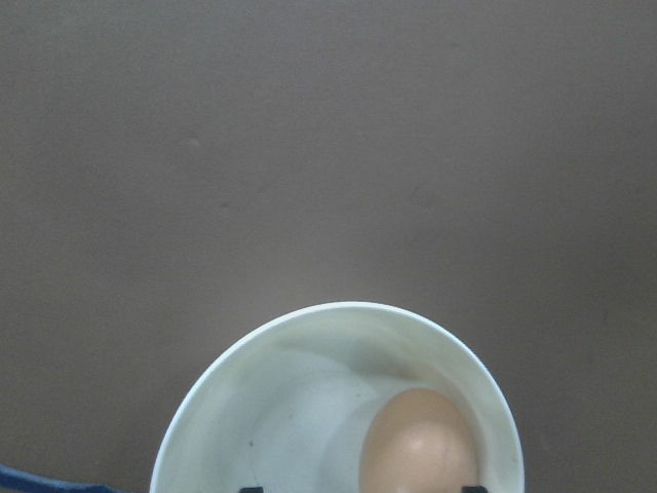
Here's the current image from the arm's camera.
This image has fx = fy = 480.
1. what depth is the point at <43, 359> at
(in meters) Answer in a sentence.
The point at <43, 359> lies at roughly 0.180 metres from the camera.
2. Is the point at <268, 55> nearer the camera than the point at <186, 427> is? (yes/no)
no
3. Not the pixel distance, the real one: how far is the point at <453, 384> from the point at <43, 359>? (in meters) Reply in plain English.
Straight-line distance, the point at <453, 384> to the point at <43, 359>: 0.155 metres.
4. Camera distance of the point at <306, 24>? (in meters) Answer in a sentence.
The depth of the point at <306, 24> is 0.204 metres.
